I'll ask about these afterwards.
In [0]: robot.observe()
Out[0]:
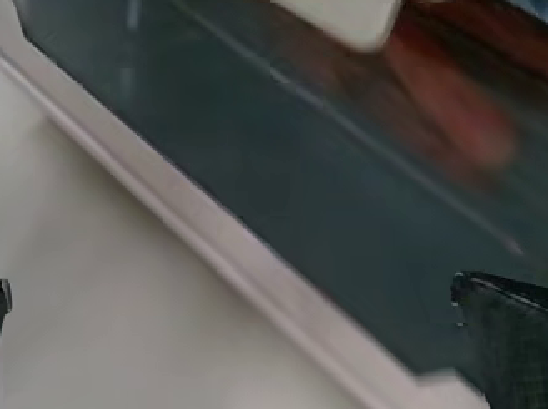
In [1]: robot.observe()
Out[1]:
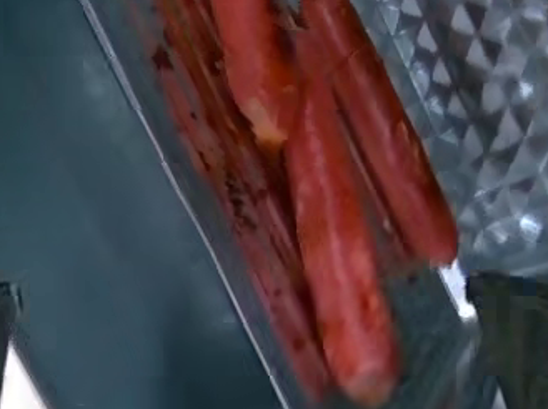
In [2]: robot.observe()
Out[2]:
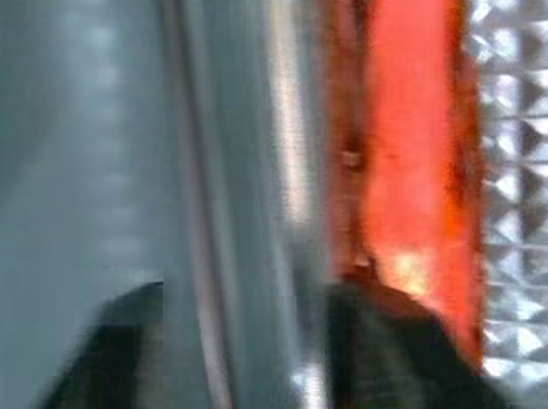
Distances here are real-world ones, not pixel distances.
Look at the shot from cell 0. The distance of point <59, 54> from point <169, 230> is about 8.5cm.
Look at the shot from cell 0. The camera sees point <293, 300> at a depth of 21.8cm.
